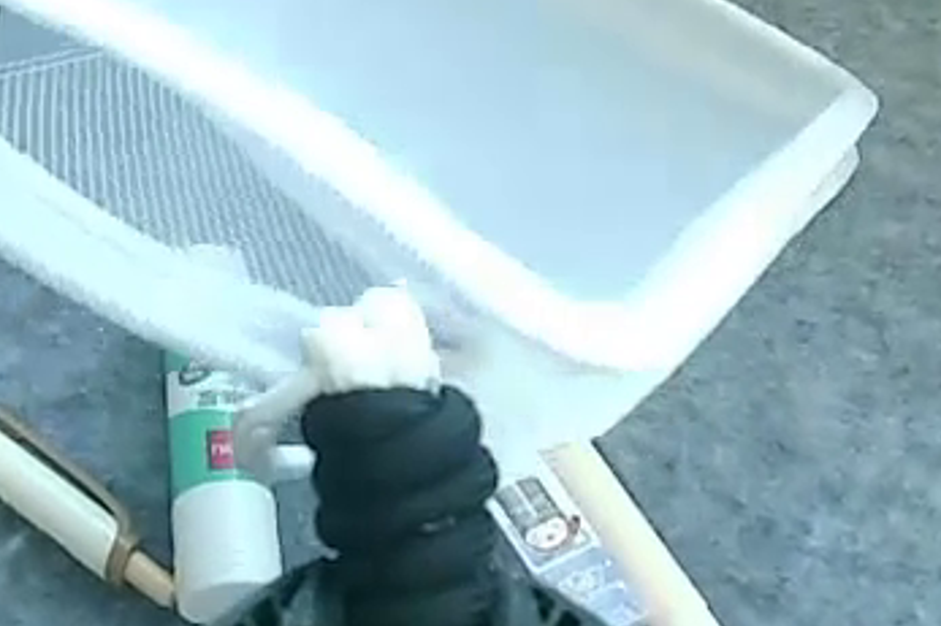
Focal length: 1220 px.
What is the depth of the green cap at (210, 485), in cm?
23.9
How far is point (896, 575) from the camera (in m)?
0.249
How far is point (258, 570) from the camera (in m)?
0.225
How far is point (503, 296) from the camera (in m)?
0.145
